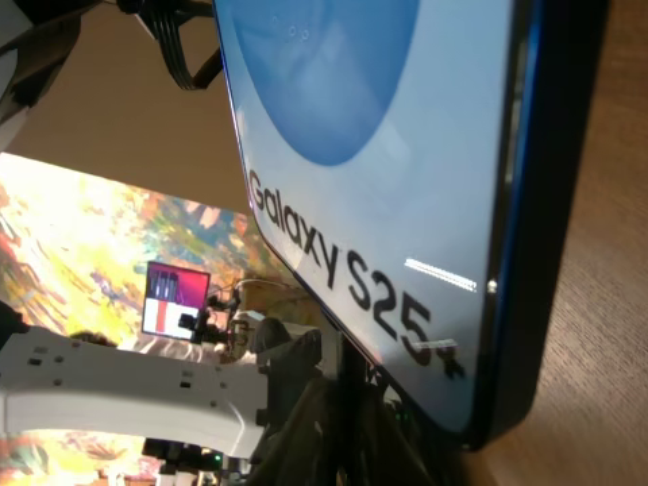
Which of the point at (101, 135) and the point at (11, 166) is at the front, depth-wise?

The point at (101, 135)

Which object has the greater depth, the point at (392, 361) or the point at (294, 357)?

The point at (294, 357)

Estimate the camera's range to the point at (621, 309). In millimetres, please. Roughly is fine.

Around 251 millimetres

